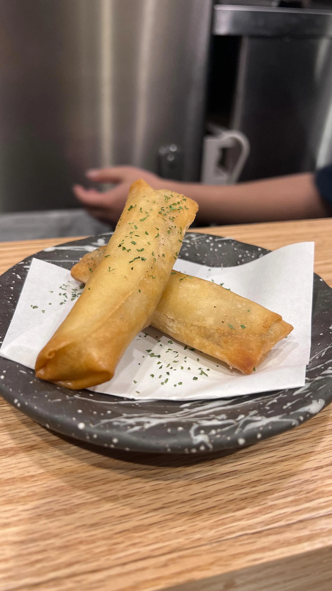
Input: Grasp planning: width of the golden brown spring roll at 209,318, in cm? No need to be exact.
Output: 3
Input: wondering how long the golden brown spring roll at 209,318 is
(in cm) No need to be exact.
Output: 10
Input: How far is the golden brown spring roll at 209,318 from where the picture was taken, in cm? No need to be exact.
Output: 27
